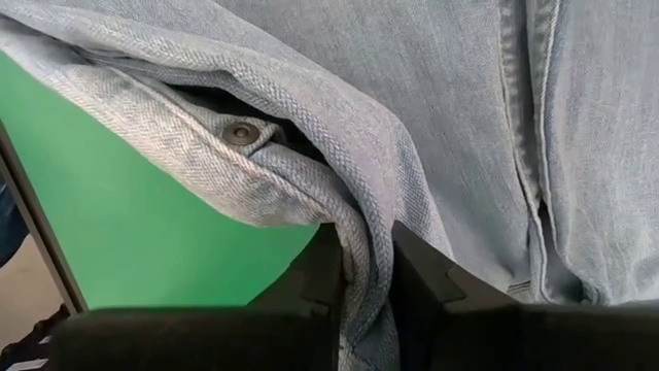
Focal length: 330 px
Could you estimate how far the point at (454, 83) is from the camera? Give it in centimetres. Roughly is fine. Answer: 19 centimeters
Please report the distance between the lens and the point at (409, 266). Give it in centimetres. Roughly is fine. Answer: 8 centimeters
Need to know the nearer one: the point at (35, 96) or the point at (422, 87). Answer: the point at (422, 87)
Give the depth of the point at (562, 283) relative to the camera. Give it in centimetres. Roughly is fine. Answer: 21 centimeters
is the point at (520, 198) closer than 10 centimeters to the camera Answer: no
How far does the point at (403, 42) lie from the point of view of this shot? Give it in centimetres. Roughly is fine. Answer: 18 centimeters
